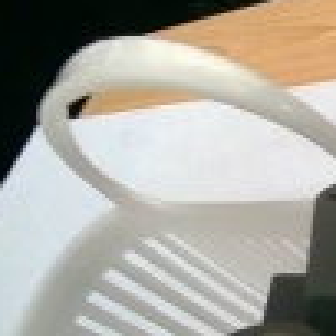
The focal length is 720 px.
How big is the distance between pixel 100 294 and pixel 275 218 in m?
0.077

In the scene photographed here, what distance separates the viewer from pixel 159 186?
1.290 feet

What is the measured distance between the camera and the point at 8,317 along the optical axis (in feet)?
1.400

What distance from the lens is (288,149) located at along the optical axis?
33.2cm

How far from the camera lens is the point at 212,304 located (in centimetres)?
22.8

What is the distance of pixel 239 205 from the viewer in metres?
0.165

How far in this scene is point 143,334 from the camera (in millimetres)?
224

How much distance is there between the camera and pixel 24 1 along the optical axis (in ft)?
4.367

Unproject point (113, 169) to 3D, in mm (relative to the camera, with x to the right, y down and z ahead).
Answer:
(-29, 1, 441)

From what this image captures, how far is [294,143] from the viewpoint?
0.332 m

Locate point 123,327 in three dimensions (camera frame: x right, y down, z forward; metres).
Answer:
(-0.012, 0.048, 0.221)

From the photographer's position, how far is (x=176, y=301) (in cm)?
22.4

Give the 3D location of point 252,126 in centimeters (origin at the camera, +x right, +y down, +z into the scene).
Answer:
(4.3, -2.1, 36.5)
